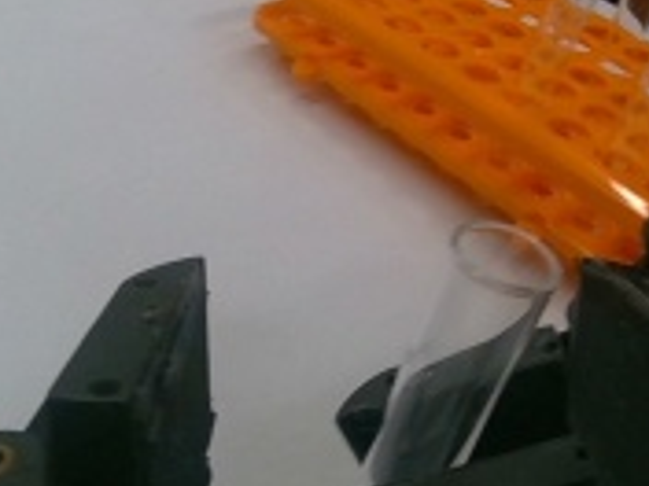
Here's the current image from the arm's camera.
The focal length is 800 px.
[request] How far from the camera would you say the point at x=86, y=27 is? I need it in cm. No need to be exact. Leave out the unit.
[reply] 41
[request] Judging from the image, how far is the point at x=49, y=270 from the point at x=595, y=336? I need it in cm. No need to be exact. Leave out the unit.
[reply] 22
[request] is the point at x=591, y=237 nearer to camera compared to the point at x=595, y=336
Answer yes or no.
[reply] No.
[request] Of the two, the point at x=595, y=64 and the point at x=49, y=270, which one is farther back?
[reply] point at x=595, y=64
